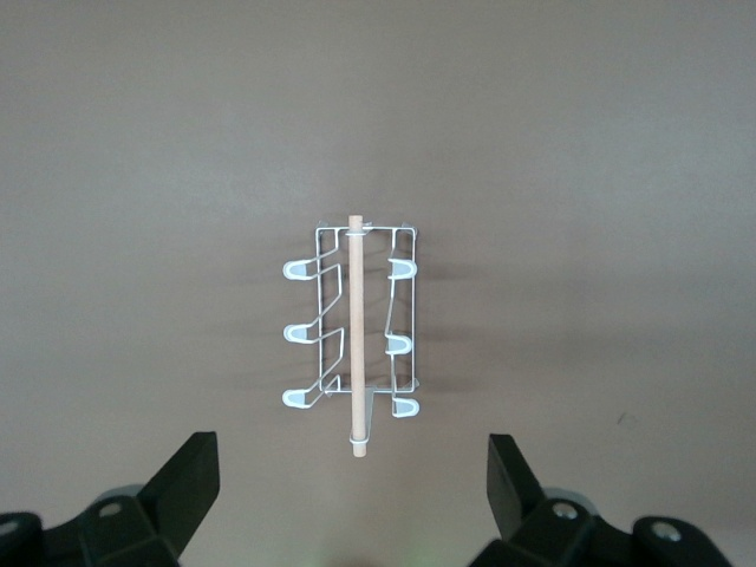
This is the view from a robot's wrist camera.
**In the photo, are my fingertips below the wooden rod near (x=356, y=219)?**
yes

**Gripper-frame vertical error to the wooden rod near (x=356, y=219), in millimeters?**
105 mm up

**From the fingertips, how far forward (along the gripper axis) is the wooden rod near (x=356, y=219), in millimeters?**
approximately 291 mm

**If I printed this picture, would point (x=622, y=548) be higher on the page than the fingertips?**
no

